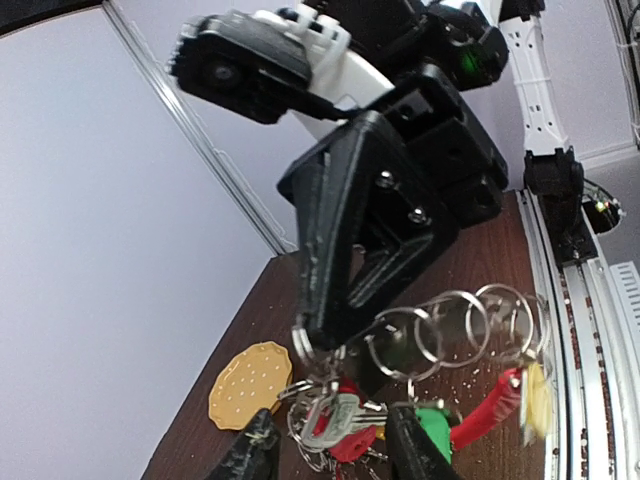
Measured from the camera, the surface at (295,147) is 81 centimeters away.
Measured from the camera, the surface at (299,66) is 11 centimeters away.
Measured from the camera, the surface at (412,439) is 7 centimeters away.
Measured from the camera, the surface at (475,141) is 12 centimeters away.
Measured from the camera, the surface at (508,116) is 57 centimeters away.
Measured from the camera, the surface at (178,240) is 77 centimeters away.
